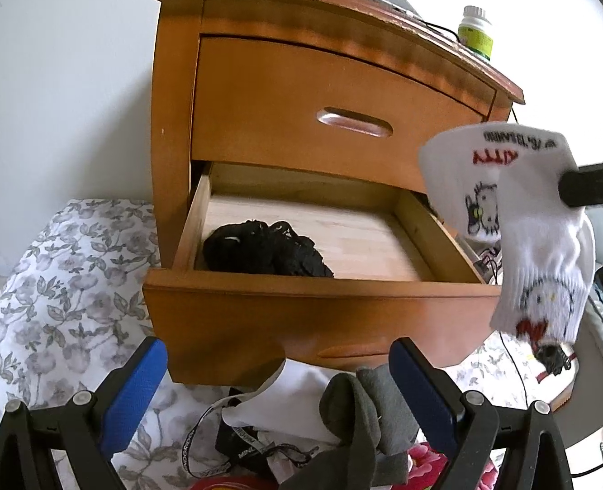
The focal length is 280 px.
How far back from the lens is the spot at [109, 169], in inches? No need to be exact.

Estimated at 25 in.

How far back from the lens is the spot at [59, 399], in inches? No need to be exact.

Estimated at 10 in.

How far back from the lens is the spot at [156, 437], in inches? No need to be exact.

Estimated at 10 in.

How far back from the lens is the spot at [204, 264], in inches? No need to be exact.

Estimated at 11 in.

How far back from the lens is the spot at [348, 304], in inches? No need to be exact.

Estimated at 7 in.

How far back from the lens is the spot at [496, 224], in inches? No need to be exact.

Estimated at 6 in.

